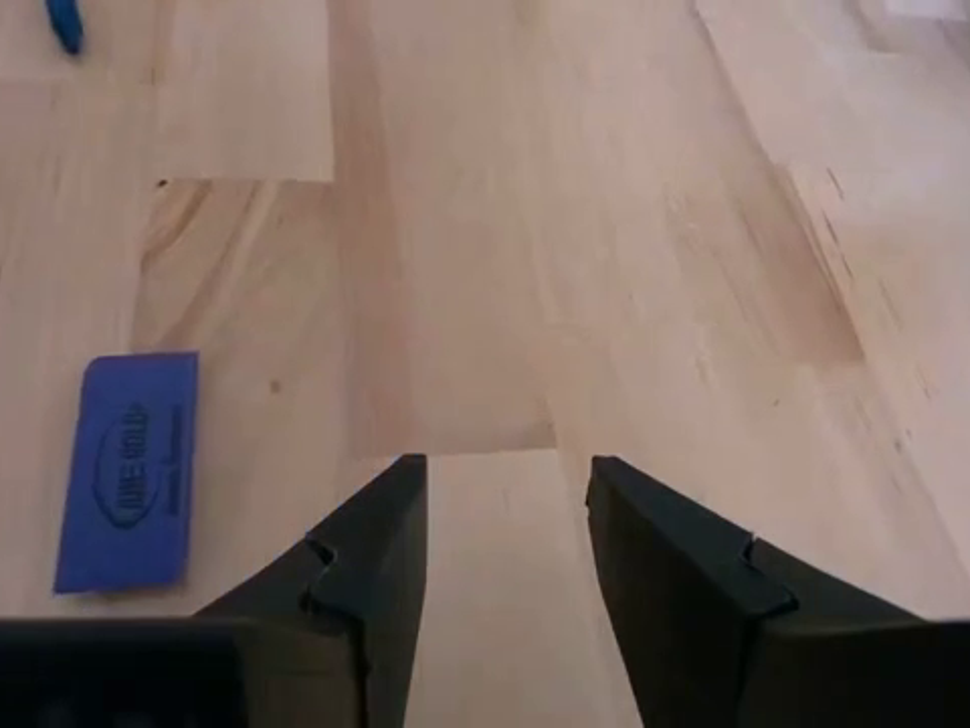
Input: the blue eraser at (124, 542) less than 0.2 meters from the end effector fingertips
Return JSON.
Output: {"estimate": true}
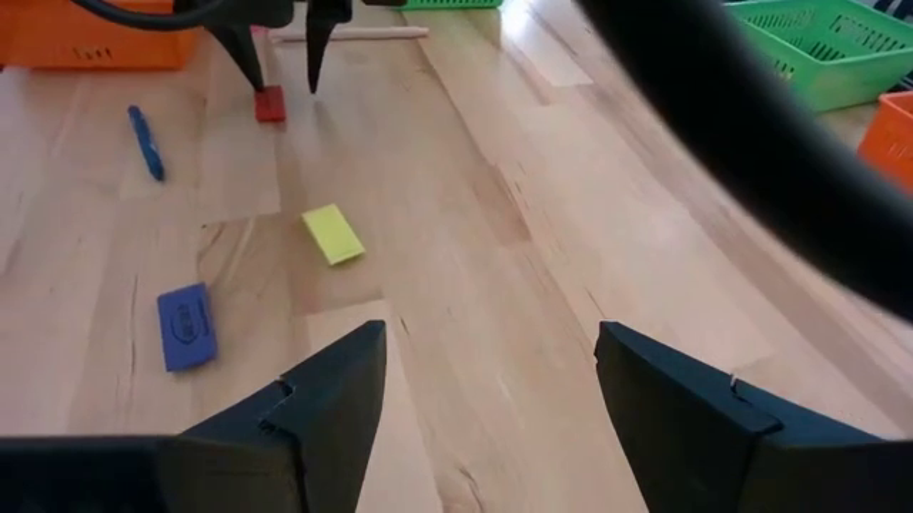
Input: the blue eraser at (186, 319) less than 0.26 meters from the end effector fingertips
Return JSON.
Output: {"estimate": true}
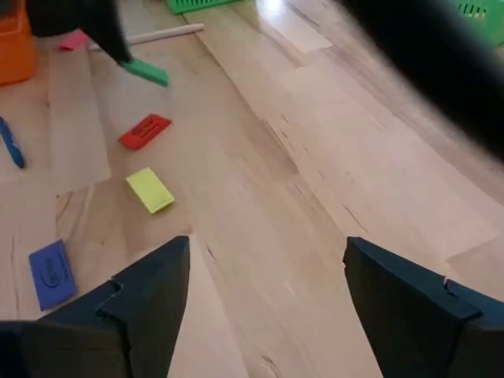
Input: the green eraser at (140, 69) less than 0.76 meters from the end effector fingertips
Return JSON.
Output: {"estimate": true}
